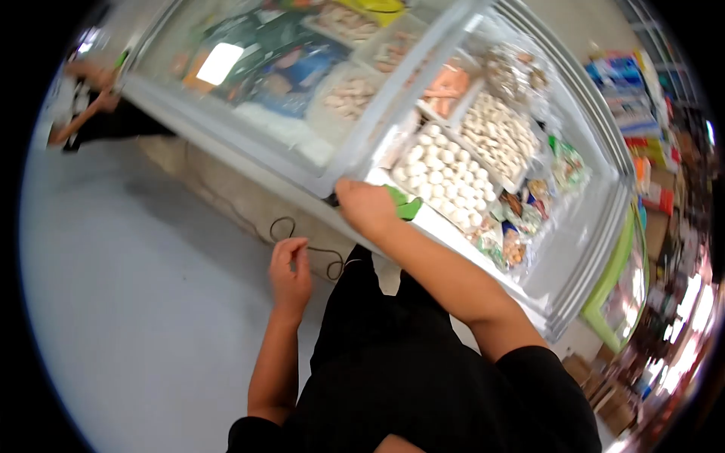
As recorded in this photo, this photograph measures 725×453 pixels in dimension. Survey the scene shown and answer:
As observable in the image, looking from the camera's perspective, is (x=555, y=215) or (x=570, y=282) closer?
(x=570, y=282)

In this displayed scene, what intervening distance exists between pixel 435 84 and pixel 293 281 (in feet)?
1.829

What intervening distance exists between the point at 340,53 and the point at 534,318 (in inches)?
38.81

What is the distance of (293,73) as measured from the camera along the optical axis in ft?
1.640

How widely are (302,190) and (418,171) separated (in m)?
0.278

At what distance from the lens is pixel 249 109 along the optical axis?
47.8 cm

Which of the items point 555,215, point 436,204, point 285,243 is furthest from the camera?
point 555,215

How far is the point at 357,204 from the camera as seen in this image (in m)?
0.355

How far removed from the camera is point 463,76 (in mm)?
510

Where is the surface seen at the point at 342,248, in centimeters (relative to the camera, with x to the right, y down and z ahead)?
(-17.6, 9.1, 132.4)

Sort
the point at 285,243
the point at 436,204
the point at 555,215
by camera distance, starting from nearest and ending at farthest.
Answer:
the point at 285,243 → the point at 436,204 → the point at 555,215

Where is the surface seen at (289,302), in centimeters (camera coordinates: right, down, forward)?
(-12.9, 10.8, 32.7)

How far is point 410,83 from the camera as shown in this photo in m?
0.372

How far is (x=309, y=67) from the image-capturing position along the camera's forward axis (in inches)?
19.77

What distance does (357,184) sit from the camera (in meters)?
0.370

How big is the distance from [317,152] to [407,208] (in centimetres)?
22.5

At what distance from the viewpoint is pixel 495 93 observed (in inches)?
19.32

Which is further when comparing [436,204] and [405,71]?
[436,204]

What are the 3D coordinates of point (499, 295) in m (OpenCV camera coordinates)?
(0.172, 0.086, 0.275)

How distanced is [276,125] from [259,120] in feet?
0.168

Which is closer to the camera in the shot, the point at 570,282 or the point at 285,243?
the point at 285,243

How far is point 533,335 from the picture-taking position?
225 mm

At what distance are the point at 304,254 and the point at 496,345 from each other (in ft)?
1.033
